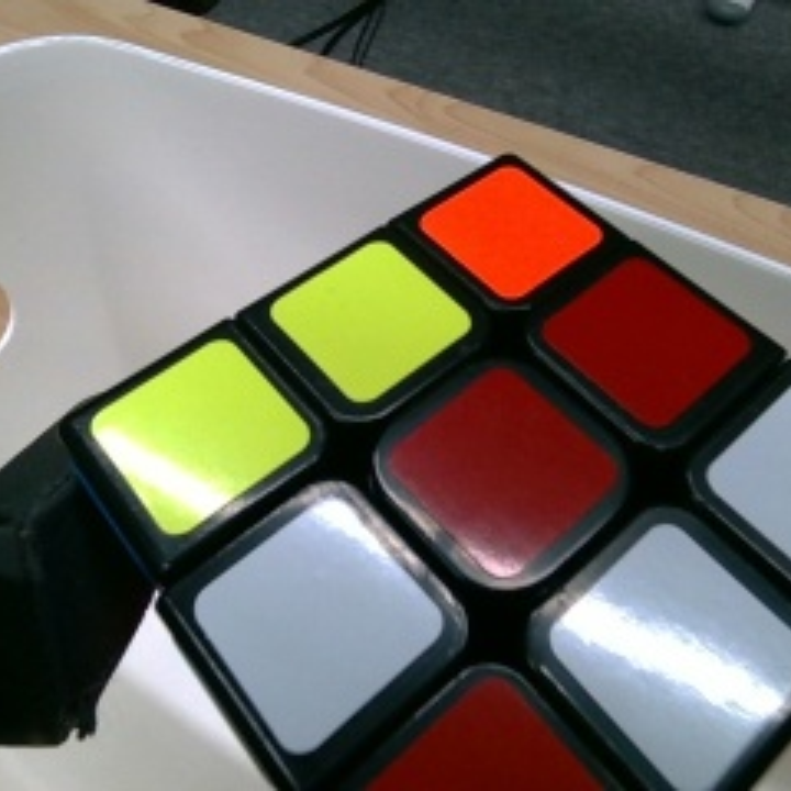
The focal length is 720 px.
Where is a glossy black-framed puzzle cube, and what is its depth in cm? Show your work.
Pixel: (314, 617)
Endpoints: (224, 709), (406, 547)
Apparent size = √((406 − 224)² + (709 − 547)²) = 244 px
Actual size ≈ 2.1 cm
Depth = focal length × actual size / apparent size = 720 × 2.1 / 244 = 6.2 cm
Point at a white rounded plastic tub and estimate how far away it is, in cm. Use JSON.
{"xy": [93, 173], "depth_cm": 18.5}
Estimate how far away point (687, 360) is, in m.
0.075
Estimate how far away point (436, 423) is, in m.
0.072
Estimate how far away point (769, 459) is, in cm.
7.0
